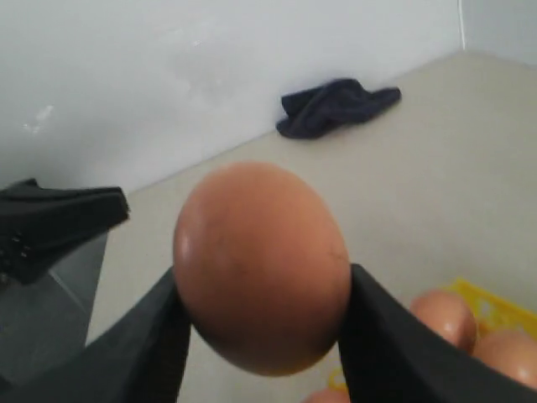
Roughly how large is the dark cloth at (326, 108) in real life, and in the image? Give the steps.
Actual size ~ 21.3 cm
Edges: (276, 125), (393, 87)
Size in the image = sqrt((393 - 276)**2 + (125 - 87)**2) = 123 px
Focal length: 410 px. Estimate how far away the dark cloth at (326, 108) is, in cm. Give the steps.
Depth = focal length * actual size / size in the image = 410 * 21.3 / 123 = 71.0 cm
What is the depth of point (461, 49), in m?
0.776
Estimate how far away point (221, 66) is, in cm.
68.1
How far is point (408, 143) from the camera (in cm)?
58.1
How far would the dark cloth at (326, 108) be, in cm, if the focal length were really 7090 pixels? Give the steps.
Depth = focal length * actual size / size in the image = 7090 * 21.3 / 123 = 1227.8 cm
